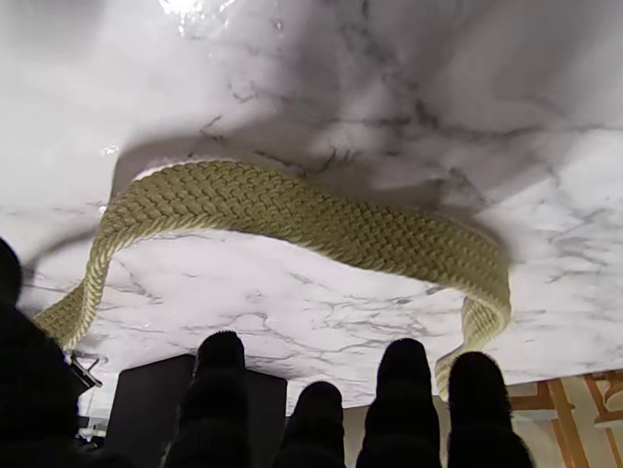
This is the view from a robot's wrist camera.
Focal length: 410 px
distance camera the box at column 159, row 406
0.384 m
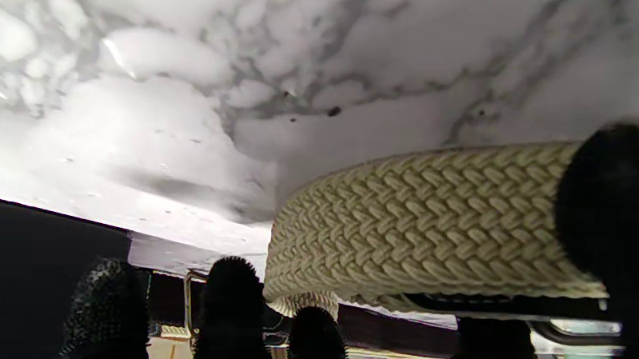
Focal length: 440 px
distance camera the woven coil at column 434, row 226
0.088 m
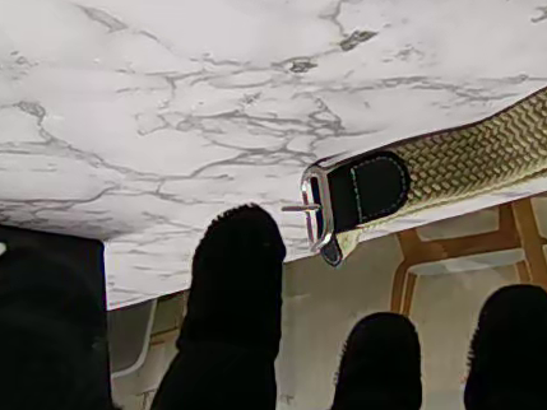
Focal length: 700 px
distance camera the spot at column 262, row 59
0.244 m
